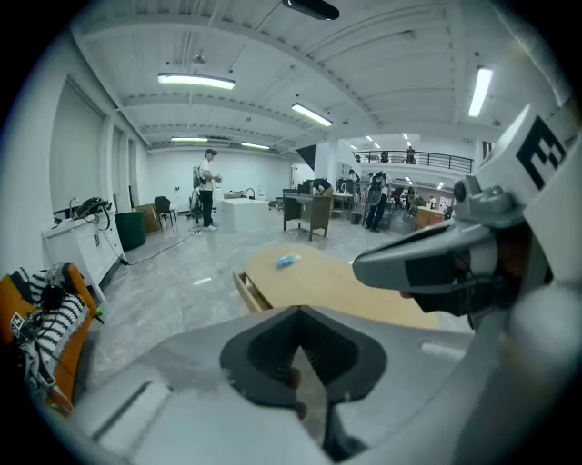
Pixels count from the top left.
Query: Depth reading at the spot at [385, 238] in cm?
Result: 258 cm
Query: Tell me the distance between the camera and the spot at [294, 114]. Give it in cm.
Result: 283 cm
Query: Is the spot at [308, 175] farther from the camera than the spot at [216, 293], or is it the other way around?
Result: The spot at [308, 175]
Query: For my depth test, please say which of the spot at [223, 196] and the spot at [318, 289] is the farther object.
Result: The spot at [223, 196]
Query: Camera-to-spot at [212, 138] range in cm?
Result: 364 cm
Query: Calculate the distance from the spot at [318, 289] to the spot at [223, 196]. Give it in cm.
Result: 580 cm
Query: Now find how far the spot at [216, 293] is from the spot at [294, 114]. Give it in cm.
Result: 412 cm
